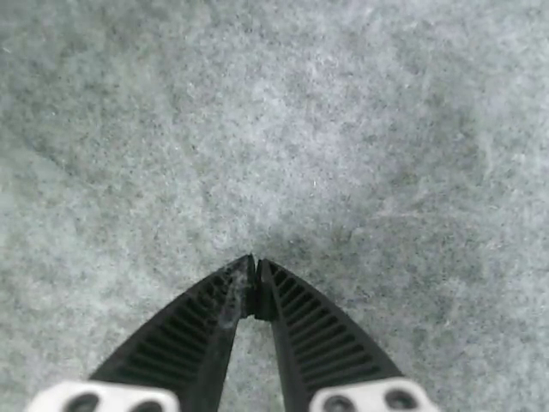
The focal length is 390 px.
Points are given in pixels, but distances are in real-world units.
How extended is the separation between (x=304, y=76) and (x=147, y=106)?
6.2cm

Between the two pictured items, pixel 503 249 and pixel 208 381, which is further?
pixel 503 249

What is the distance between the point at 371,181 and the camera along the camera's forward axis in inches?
6.14

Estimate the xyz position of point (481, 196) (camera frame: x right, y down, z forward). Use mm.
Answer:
(83, -4, 162)

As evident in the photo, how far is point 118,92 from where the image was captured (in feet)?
0.469

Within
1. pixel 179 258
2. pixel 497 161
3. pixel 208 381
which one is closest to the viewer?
pixel 208 381

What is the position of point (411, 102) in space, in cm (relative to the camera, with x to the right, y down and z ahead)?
(5.3, -4.3, 16.0)

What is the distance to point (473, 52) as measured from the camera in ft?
0.541

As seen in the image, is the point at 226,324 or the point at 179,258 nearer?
the point at 226,324

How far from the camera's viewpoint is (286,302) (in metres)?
0.110

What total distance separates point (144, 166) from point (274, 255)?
0.192 feet

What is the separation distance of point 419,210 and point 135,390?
12.4cm

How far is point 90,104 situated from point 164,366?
0.102 m

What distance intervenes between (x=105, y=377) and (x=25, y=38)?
4.98 inches

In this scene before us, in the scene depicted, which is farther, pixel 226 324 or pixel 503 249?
pixel 503 249

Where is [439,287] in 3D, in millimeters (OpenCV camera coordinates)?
(63, 33, 157)

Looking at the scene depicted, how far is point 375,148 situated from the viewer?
157 mm

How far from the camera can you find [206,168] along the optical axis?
147 millimetres

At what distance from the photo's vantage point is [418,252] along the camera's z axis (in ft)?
0.513

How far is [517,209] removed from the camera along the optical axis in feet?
0.537

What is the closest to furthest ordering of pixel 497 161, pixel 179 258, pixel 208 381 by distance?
pixel 208 381
pixel 179 258
pixel 497 161

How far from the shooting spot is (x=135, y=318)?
0.139 metres
